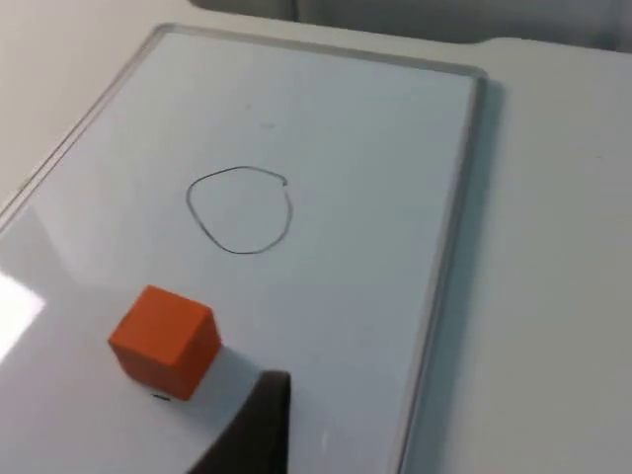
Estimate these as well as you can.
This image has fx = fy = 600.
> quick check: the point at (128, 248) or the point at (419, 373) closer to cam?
The point at (419, 373).
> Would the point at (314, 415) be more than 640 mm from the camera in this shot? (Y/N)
N.
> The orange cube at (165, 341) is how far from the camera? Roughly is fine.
386 mm.
